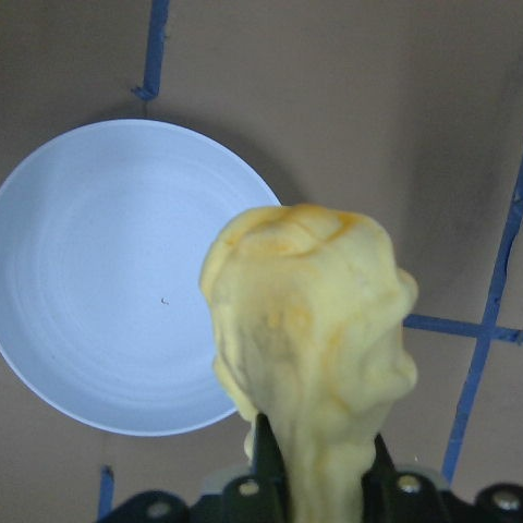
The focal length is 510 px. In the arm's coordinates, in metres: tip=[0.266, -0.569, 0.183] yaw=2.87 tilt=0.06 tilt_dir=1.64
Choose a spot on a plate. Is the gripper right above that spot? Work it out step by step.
Plate: at (101, 228)
Going straight down, the gripper lands at: (289, 302)
Offset right in the picture ≈ -0.120 m
Offset up in the picture ≈ 0.054 m
Picture right, in the arm's axes = (cos(yaw), sin(yaw)) = (cos(2.87), sin(2.87)) = (-0.963, 0.268)
Picture up, in the arm's axes = (-sin(yaw), cos(yaw)) = (-0.268, -0.963)
Move = offset right × picture right + offset up × picture up = -0.120 × (-0.963, 0.268) + 0.054 × (-0.268, -0.963) = (0.101, -0.084) m
Target = tip + move = (0.266, -0.569) + (0.101, -0.084) = (0.367, -0.653) m
Distance to move = √(0.101² + (-0.084)²) = 0.131 m
Lined up (within 0.02 m)? 0.131 ≥ 0.02, so no
